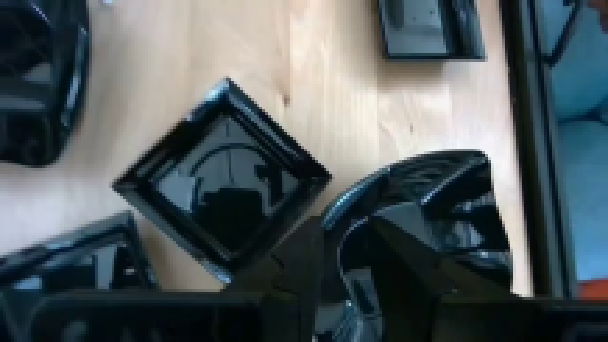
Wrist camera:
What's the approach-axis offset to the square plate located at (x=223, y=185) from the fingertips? around 1.1 in
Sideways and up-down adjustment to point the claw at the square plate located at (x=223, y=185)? 1.8 in to the left; 0.2 in up
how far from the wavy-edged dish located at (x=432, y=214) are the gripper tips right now around 1.8 in
